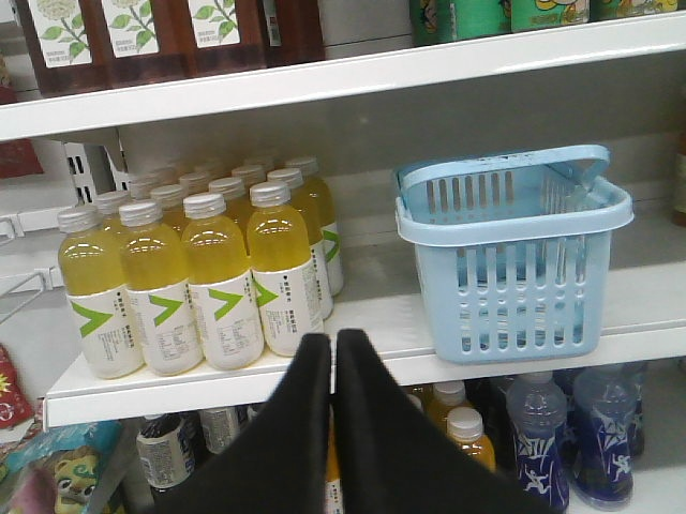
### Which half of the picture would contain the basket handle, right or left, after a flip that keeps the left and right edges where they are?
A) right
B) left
A)

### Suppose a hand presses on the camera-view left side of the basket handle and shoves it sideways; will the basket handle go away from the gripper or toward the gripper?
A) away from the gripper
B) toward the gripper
A)

